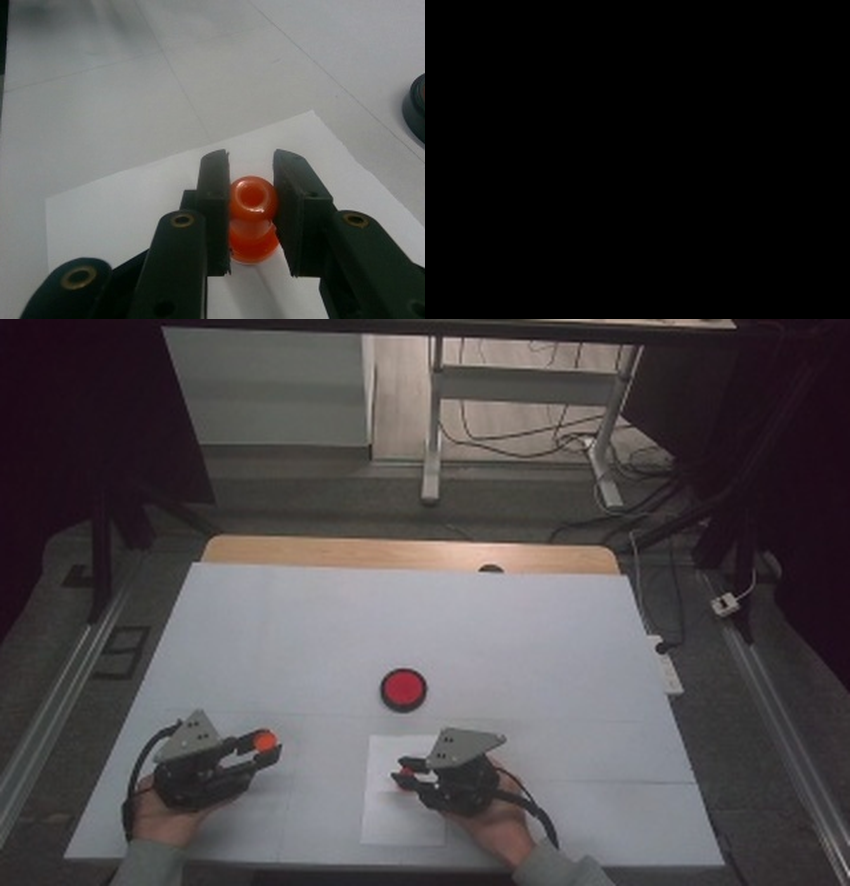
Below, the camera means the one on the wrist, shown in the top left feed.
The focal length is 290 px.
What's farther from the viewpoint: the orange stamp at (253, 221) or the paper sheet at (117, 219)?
the paper sheet

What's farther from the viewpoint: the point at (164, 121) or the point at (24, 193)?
the point at (164, 121)

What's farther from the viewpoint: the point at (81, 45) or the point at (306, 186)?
the point at (81, 45)

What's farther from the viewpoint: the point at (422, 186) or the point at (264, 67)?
the point at (264, 67)

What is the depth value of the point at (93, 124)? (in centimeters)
17.1 cm

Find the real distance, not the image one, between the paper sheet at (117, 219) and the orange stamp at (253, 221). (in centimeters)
7.2 cm

